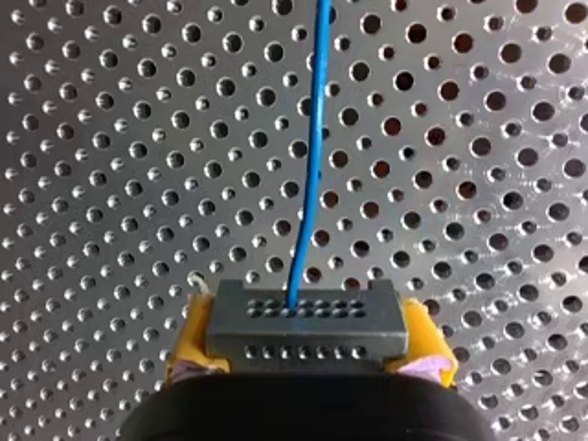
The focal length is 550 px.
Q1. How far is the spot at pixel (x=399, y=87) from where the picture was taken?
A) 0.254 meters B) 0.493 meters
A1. A

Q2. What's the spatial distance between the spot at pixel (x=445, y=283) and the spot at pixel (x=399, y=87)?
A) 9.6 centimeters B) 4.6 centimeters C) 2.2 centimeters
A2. A

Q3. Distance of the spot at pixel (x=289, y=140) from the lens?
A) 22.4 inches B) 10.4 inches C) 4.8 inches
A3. B

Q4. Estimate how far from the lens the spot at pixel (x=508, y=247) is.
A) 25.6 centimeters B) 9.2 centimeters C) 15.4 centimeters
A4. A

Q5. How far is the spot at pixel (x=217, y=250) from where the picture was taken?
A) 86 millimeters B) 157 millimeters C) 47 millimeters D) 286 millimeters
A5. D

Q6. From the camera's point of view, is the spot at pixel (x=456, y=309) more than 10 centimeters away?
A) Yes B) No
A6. A

